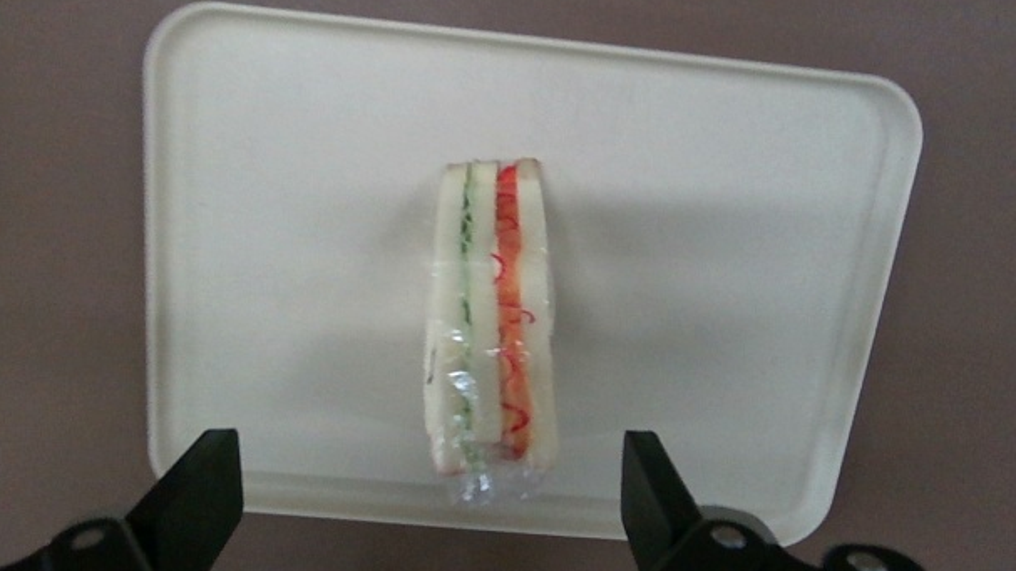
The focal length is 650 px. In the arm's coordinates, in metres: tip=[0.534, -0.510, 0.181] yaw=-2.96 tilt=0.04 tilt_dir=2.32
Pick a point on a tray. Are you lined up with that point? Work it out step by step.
Tray: pixel (280, 258)
Spot straight below the gripper: (449, 306)
Error right in the image ≈ -0.090 m
Error up in the image ≈ 0.004 m
Image right, in the arm's axes = (cos(yaw), sin(yaw)) = (cos(-2.96), sin(-2.96)) = (-0.984, -0.181)
Image up, in the arm's axes = (-sin(yaw), cos(yaw)) = (0.181, -0.984)
Move = error right · image right + error up · image up = -0.090 · (-0.984, -0.181) + 0.004 · (0.181, -0.984) = (0.089, 0.012) m
Target = tip + move = (0.534, -0.510) + (0.089, 0.012) = (0.623, -0.498) m
Distance to move = √(0.089² + 0.012²) = 0.090 m
Lined up (within 0.02 m)? 0.090 ≥ 0.02, so no
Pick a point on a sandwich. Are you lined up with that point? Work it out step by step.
Sandwich: pixel (491, 334)
Spot straight below the gripper: (449, 306)
Error right in the image ≈ 0.017 m
Error up in the image ≈ -0.010 m
Image right, in the arm's axes = (cos(yaw), sin(yaw)) = (cos(-2.96), sin(-2.96)) = (-0.984, -0.181)
Image up, in the arm's axes = (-sin(yaw), cos(yaw)) = (0.181, -0.984)
Move = error right · image right + error up · image up = 0.017 · (-0.984, -0.181) + (-0.010) · (0.181, -0.984) = (-0.019, 0.007) m
Target = tip + move = (0.534, -0.510) + (-0.019, 0.007) = (0.515, -0.503) m
Distance to move = √((-0.019)² + 0.007²) = 0.02025 m
Lined up (within 0.02 m)? 0.02025 ≥ 0.02, so no
